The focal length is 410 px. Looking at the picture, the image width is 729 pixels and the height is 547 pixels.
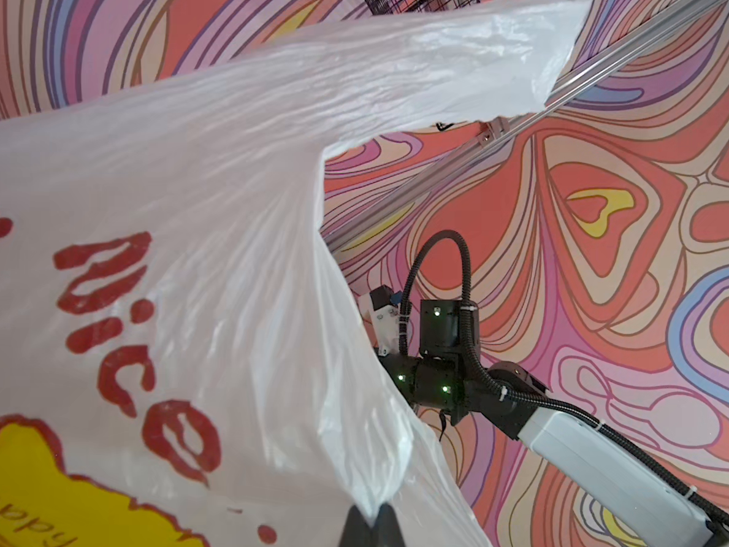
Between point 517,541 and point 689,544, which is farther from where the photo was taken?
point 517,541

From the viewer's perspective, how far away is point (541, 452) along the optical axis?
0.448m

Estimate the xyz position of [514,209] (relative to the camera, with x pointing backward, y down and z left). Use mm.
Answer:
(-832, -118, -301)

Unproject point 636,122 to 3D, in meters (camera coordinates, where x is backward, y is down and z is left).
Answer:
(-0.758, -0.252, -0.491)

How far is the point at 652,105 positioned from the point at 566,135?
0.462 feet

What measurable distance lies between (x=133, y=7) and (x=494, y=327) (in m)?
0.713

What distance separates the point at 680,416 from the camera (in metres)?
0.656

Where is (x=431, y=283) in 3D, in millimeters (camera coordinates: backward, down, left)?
(-888, 23, -145)

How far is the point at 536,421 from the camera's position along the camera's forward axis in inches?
17.47

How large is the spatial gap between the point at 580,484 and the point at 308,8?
1.949 ft

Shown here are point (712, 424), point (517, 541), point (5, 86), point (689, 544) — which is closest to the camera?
point (689, 544)

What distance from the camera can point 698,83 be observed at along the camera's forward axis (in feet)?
2.377

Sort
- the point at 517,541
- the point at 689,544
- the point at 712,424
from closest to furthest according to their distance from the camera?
the point at 689,544
the point at 712,424
the point at 517,541

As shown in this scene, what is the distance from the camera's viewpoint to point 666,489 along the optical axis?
0.404 metres

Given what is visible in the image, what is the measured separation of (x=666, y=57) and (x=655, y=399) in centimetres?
56.6

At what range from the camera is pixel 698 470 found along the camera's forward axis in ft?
2.082

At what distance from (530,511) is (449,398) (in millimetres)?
420

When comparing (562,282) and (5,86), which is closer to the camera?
(5,86)

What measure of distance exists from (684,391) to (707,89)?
48.1 centimetres

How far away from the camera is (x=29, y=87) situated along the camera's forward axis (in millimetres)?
445

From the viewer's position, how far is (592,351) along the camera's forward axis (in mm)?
726

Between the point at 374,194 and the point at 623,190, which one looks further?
the point at 374,194

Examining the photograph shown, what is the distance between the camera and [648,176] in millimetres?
733
